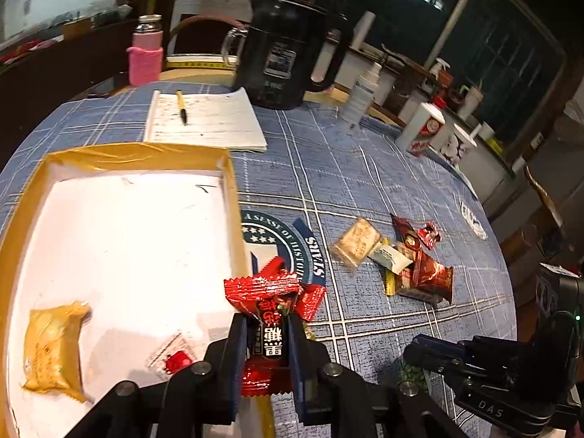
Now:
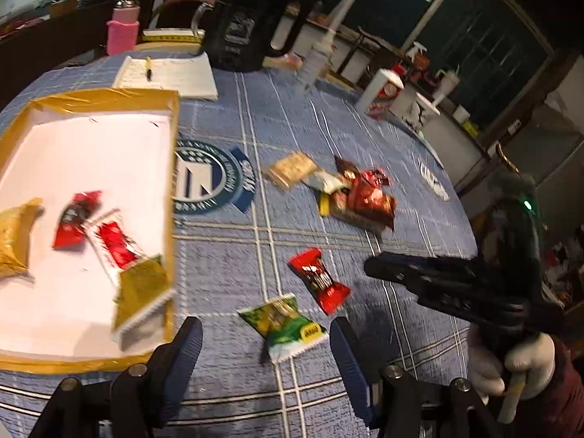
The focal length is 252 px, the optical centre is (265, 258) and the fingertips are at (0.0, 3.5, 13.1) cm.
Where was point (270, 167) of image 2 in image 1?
[336, 243]
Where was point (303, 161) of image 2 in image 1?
[367, 231]
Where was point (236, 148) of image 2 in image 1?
[298, 219]
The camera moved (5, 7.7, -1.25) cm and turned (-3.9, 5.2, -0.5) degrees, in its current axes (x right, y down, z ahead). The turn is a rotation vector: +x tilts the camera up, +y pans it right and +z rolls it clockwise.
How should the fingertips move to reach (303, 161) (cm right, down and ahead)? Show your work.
Same point in image 1: (367, 231)
Lens distortion: too large to triangulate
Depth by eye ≈ 32.0 cm
Right of the camera ≈ 5.2 cm
Down from the camera ≈ -13.1 cm
From the fingertips = (right, down, depth) - fingertips = (5.2, -13.1, 32.0) - (0.0, 3.5, 13.1) = (5.2, -16.6, 18.9) cm
Is that point where the fingertips would close? no
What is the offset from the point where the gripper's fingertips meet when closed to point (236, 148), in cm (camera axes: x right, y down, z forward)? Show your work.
Same point in image 1: (298, 219)
Lens distortion: too large to triangulate
Depth by eye ≈ 30.1 cm
Right of the camera ≈ -3.7 cm
Down from the camera ≈ -14.1 cm
From the fingertips = (right, down, depth) - fingertips = (-3.7, -14.1, 30.1) - (0.0, 3.5, 13.1) = (-3.7, -17.6, 17.0) cm
Is that point where the fingertips would close? no
